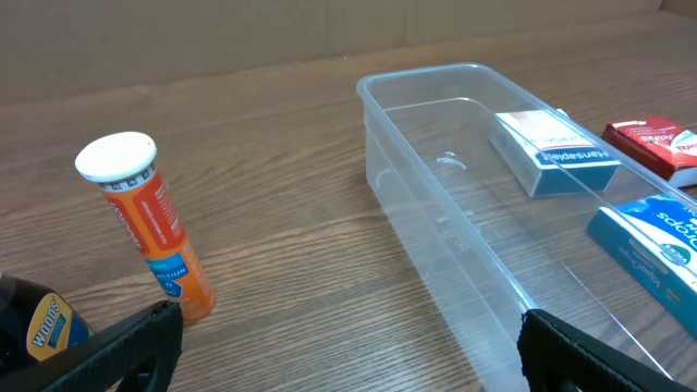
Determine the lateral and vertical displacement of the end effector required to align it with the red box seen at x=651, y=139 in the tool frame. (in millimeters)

314 mm right and 34 mm down.

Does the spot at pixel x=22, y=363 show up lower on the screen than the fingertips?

Yes.

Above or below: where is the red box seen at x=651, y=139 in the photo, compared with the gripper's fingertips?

Above.

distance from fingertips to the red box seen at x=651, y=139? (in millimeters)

Around 424 mm.

